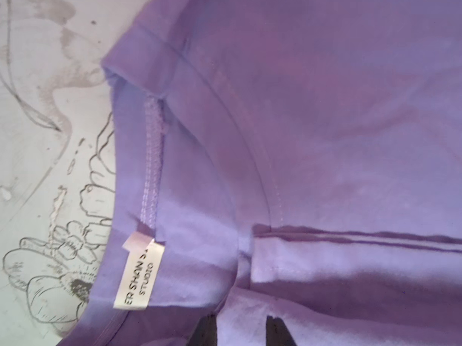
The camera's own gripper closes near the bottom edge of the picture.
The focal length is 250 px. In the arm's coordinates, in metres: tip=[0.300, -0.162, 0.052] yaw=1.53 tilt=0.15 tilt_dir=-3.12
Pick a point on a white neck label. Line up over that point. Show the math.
White neck label: at (138, 276)
Going straight down, the gripper lands at: (243, 264)
Offset right in the picture ≈ -0.056 m
Offset up in the picture ≈ -0.007 m
Picture right, in the arm's axes = (cos(yaw), sin(yaw)) = (cos(1.53), sin(1.53)) = (0.041, 0.999)
Picture up, in the arm's axes = (-sin(yaw), cos(yaw)) = (-0.999, 0.041)
Move = offset right × picture right + offset up × picture up = -0.056 × (0.041, 0.999) + (-0.007) × (-0.999, 0.041) = (0.005, -0.056) m
New position = tip + move = (0.300, -0.162) + (0.005, -0.056) = (0.305, -0.218) m
Length of the move = √(0.005² + (-0.056)²) = 0.056 m
Lined up to begin with (within 0.02 m)? 0.056 ≥ 0.02, so no
